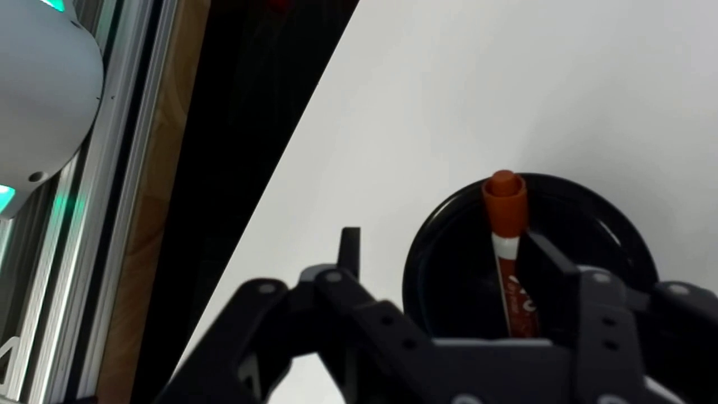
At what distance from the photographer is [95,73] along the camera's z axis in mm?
304

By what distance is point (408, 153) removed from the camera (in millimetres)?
300

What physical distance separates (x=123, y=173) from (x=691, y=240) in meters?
0.379

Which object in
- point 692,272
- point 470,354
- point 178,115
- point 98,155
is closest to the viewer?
point 470,354

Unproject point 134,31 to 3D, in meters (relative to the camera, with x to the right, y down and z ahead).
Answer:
(-0.175, -0.133, 0.316)

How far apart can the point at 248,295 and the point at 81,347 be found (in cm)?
25.4

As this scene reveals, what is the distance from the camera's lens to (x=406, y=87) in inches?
12.24

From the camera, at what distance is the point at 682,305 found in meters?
0.107

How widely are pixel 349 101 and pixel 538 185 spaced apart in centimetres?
18.3

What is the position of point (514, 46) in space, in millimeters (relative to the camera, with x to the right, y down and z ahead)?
(107, -111, 290)

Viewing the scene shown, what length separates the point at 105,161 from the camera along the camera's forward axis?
11.80 inches

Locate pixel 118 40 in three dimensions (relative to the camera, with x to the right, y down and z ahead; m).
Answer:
(-0.187, -0.126, 0.316)

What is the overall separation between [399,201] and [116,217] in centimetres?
21.1

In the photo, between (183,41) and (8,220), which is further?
(183,41)

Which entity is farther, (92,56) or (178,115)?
(178,115)

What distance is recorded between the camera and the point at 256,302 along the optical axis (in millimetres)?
108

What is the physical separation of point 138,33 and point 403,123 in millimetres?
217

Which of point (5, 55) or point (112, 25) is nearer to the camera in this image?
point (5, 55)

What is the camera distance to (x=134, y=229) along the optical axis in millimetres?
321

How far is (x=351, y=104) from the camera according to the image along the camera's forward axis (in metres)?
0.323

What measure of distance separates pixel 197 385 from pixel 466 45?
28.9cm

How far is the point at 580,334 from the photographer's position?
90 millimetres

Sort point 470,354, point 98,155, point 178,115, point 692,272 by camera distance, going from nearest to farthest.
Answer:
point 470,354
point 692,272
point 98,155
point 178,115
